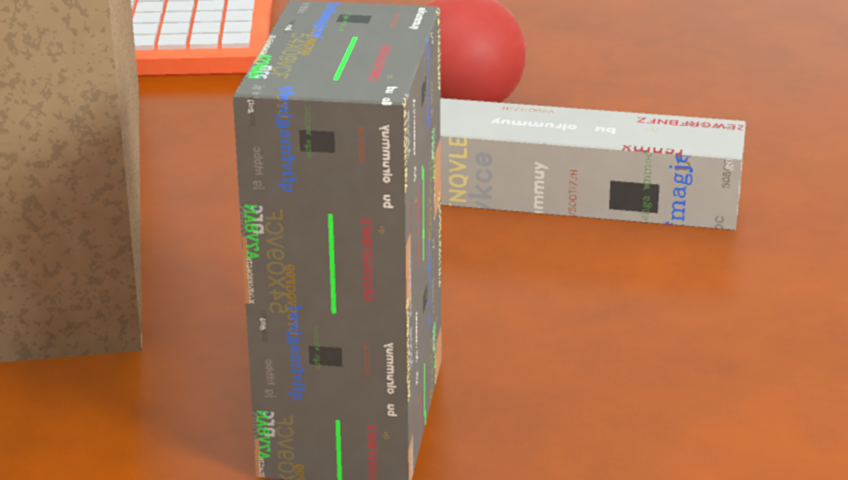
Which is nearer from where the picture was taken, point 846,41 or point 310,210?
point 310,210

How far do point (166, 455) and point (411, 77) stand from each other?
0.19m

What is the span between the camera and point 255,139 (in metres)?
0.65

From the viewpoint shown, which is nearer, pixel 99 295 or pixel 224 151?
pixel 99 295

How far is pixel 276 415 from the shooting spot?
700 mm

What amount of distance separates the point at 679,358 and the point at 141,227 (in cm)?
28.4

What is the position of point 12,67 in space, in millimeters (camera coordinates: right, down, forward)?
(-167, -70, 733)

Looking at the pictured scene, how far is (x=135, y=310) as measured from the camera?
792 mm

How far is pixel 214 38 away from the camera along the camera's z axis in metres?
1.09

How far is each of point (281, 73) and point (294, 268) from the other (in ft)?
0.24

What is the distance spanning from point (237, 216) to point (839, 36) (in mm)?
427

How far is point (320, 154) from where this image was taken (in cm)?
64.5

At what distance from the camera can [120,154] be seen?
2.484ft

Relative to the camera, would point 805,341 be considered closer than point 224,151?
Yes

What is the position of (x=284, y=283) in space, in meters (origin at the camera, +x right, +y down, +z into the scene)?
(-0.052, 0.016, 0.672)

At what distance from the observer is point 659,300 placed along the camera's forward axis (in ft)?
2.75

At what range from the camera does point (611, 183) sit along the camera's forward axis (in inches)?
35.44
